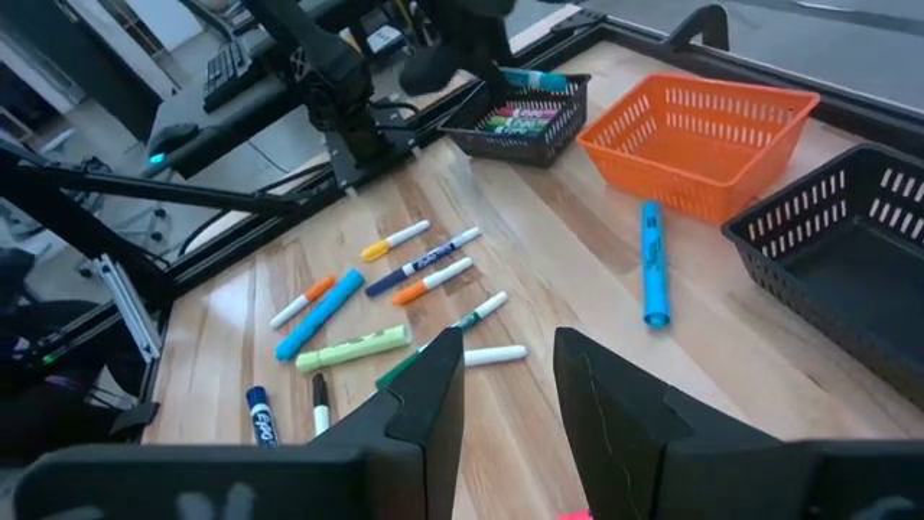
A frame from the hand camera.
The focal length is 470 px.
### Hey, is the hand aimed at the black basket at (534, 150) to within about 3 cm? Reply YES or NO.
NO.

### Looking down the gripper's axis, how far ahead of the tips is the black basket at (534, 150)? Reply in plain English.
Measured along the approach axis, the fingertips are short of the black basket at (534, 150) by 409 mm.

